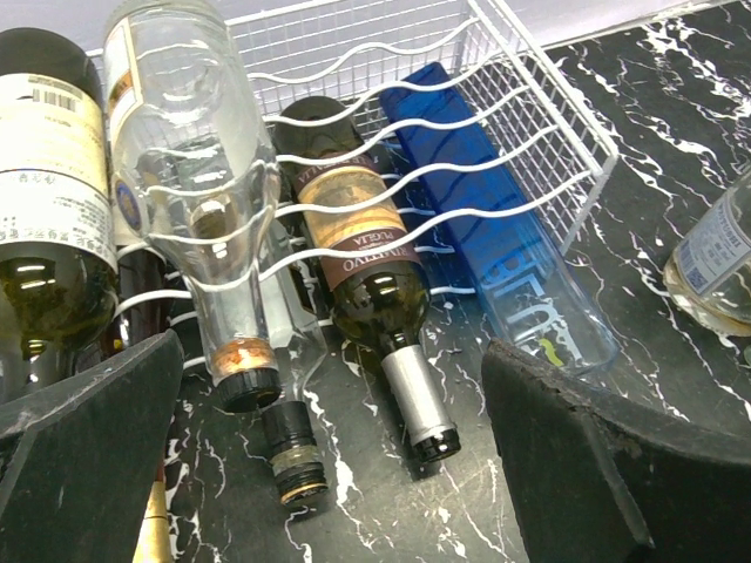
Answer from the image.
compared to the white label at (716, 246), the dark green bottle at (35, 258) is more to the left in this shot.
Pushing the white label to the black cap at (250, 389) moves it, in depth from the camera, closer
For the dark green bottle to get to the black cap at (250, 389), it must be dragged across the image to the right.
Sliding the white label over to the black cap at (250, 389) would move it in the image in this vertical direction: down.
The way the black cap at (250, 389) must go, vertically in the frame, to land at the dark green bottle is up.
